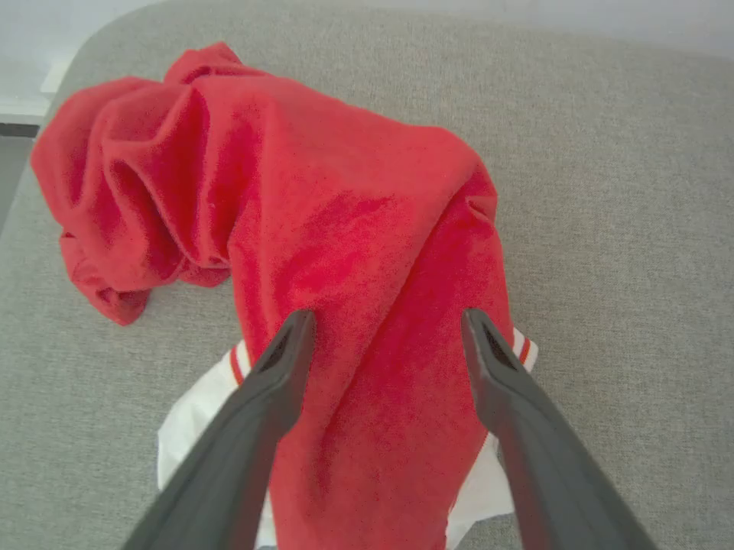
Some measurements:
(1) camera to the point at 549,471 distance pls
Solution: ~5.9 cm.
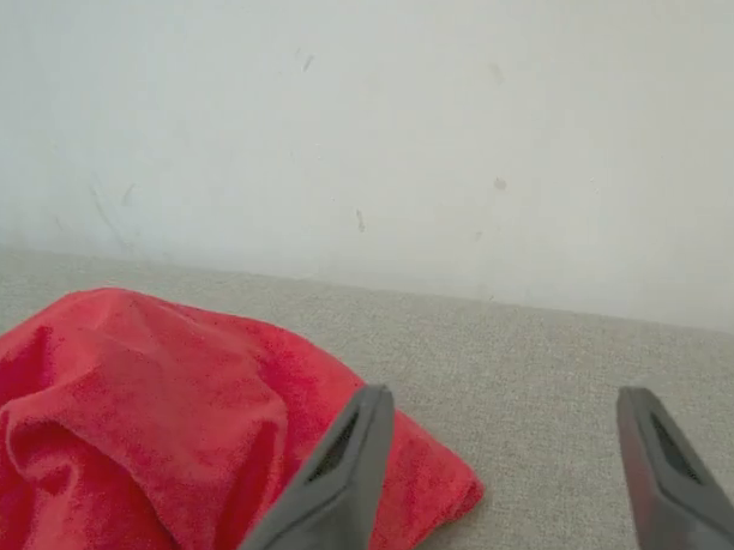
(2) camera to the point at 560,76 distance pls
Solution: ~42.1 cm.
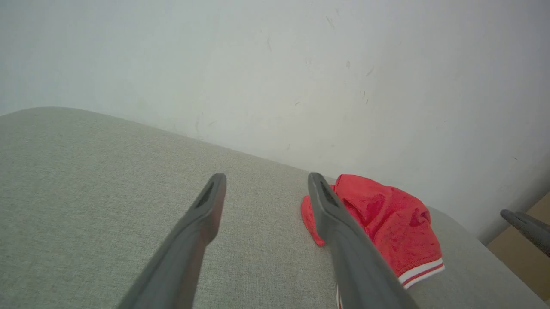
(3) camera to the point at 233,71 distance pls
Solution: ~51.8 cm.
